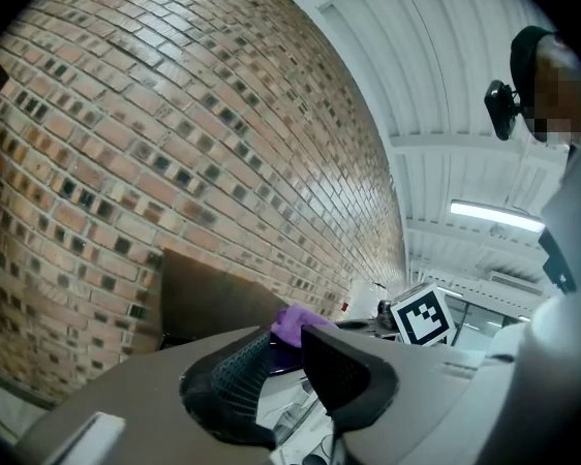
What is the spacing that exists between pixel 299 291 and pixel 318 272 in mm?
165

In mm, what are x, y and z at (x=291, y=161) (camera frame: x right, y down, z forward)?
(4, -287, 608)

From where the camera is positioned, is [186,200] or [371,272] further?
[371,272]

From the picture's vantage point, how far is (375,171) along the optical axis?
1161mm

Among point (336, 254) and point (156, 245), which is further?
point (336, 254)

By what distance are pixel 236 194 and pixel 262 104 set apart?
35.1cm

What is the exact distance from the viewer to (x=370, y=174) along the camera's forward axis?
3.617 ft

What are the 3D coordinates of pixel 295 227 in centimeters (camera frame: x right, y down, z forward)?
(2.1, -2.1, 68.3)

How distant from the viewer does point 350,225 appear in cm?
100.9

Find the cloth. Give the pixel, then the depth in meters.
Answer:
(299, 317), 0.227 meters

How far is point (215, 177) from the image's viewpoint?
43.4 centimetres

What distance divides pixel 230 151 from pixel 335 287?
1002 millimetres

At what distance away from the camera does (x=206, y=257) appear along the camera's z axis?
1.491 ft

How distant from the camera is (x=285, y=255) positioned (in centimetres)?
67.6

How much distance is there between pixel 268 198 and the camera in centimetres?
57.1

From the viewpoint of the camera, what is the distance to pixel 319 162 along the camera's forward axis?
719mm

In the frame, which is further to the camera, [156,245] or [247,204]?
[247,204]

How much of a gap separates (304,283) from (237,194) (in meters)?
0.56
